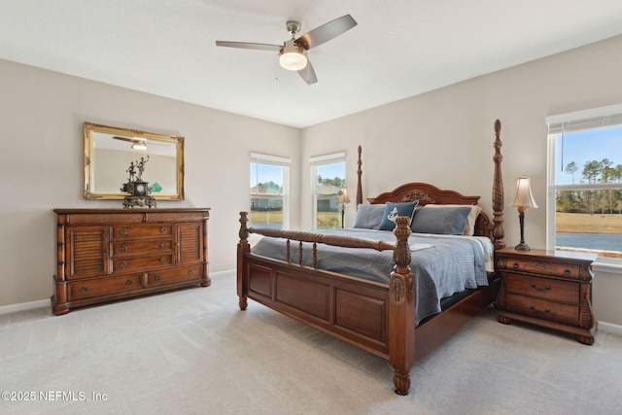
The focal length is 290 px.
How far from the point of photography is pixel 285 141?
572 centimetres

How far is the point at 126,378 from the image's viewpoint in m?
1.95

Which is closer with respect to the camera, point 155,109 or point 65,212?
point 65,212

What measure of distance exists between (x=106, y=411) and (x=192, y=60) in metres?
3.12

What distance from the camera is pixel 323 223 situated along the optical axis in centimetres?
563

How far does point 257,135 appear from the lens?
17.3ft

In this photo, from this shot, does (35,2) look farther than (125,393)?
Yes

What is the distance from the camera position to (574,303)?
2.48m

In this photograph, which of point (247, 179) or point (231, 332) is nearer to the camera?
point (231, 332)

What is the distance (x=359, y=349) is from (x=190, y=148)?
371 centimetres

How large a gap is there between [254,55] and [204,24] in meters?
0.61

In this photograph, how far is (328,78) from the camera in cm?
357

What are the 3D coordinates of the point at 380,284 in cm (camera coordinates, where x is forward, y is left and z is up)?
(193, -46, -51)

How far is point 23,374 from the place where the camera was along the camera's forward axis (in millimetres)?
1996

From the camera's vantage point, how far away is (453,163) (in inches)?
149

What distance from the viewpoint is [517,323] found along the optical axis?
2836 millimetres

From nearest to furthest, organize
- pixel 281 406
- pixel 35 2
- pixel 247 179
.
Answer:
pixel 281 406, pixel 35 2, pixel 247 179

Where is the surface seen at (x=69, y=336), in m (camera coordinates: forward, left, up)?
(2.57, 2.12, -1.14)

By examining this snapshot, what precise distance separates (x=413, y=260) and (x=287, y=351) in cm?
123

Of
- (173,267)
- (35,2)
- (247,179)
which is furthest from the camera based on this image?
(247,179)

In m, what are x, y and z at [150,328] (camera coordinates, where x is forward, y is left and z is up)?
(2.76, 1.52, -1.14)

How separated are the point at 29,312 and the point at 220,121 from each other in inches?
135

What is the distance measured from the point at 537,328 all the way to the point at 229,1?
3868 mm
